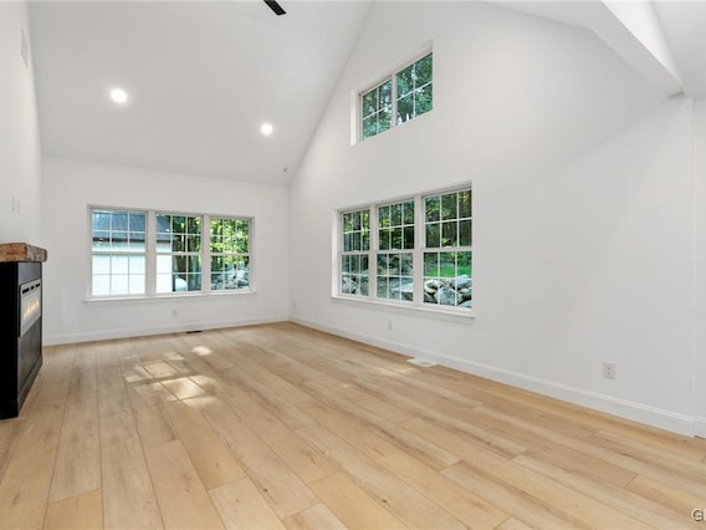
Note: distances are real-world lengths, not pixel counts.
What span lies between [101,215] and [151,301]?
1.49m

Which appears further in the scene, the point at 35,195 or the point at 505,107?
the point at 35,195

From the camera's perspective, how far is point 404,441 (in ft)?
7.57

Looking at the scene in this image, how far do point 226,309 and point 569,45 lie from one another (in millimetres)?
5769

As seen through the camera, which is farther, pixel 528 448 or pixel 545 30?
pixel 545 30

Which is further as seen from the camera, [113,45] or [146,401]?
[113,45]

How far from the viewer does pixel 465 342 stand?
12.4 ft

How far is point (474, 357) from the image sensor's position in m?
3.70

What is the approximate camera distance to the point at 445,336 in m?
4.00

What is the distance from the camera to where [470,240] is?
12.7 ft

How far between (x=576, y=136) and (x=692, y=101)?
2.19 feet

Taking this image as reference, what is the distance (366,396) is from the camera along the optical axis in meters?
3.08

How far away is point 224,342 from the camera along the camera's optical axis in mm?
5075

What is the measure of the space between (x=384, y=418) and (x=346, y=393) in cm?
57

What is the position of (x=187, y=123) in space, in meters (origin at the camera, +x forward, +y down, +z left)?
(5.25, -2.05, 2.43)

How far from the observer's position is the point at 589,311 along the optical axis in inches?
114

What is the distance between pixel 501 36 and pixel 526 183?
1.40 meters

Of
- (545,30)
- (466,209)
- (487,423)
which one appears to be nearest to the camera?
(487,423)

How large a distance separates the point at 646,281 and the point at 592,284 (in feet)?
1.08

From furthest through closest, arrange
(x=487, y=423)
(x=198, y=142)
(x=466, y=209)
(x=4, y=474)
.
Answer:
1. (x=198, y=142)
2. (x=466, y=209)
3. (x=487, y=423)
4. (x=4, y=474)

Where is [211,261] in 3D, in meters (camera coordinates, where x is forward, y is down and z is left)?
(6.36, -0.05, 2.50)

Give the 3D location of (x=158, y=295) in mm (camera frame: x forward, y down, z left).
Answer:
(5792, 492, 3148)

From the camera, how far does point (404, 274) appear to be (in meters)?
4.70
